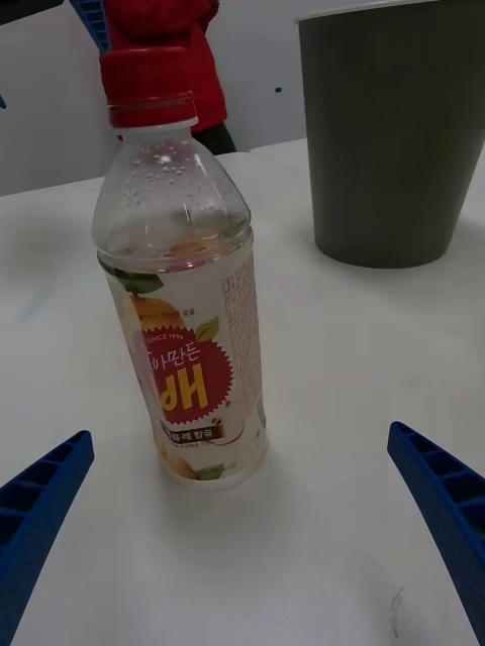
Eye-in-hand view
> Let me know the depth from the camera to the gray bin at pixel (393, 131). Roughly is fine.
It's 13in away.
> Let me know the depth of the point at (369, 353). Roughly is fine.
It's 12in away.
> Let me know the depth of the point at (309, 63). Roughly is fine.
It's 14in away.
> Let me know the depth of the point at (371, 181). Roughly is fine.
It's 15in away.
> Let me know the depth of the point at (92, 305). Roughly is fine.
It's 16in away.
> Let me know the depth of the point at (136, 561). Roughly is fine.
It's 7in away.
